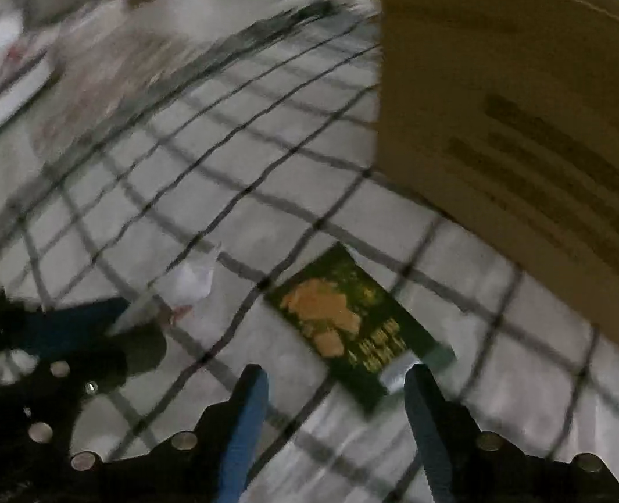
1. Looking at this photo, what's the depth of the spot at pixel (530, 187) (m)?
0.143 metres
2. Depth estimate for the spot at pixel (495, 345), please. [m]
0.159 metres
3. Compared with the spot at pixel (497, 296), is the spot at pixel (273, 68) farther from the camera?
yes
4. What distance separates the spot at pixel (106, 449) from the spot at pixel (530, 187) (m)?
0.250 metres
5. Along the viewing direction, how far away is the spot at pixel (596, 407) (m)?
0.128 metres
